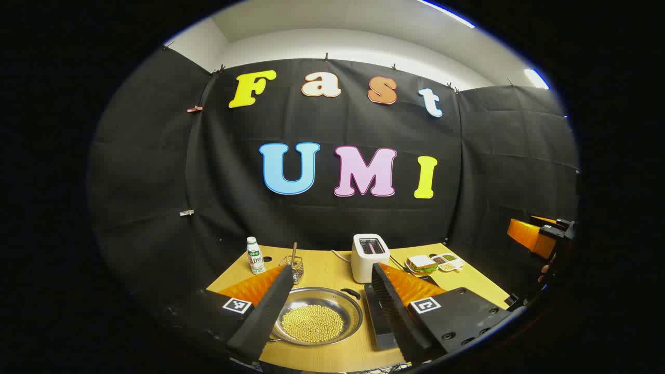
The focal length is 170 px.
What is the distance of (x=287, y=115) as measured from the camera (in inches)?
33.12

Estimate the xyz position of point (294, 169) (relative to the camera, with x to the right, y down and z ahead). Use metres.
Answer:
(-0.226, -0.130, 0.885)

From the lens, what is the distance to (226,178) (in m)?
0.83

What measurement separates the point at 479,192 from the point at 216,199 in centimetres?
175.3

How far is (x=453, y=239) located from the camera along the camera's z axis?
1.01 m

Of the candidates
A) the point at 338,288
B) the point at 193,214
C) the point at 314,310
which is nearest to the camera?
the point at 314,310

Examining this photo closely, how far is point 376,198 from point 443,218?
0.56 meters

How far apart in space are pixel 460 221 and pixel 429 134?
748mm

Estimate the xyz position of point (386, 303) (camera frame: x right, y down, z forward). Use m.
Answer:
(0.036, 0.092, 0.090)

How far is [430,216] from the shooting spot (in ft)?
3.25

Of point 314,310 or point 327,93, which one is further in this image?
point 327,93

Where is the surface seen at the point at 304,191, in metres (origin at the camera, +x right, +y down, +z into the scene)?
(-0.173, 0.007, 0.915)

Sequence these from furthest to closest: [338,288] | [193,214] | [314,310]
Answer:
[193,214], [338,288], [314,310]

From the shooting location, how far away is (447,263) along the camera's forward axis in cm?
59.2

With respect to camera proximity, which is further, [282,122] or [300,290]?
[282,122]

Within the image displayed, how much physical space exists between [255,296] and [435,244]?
1029 millimetres

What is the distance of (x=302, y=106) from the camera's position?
84.4cm

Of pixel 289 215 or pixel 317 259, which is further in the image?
pixel 289 215

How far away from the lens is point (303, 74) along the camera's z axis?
80.5cm

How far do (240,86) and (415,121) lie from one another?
1183 mm

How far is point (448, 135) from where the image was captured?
0.94 metres

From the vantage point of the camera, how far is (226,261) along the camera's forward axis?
2.720 ft

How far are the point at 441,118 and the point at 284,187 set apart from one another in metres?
1.20
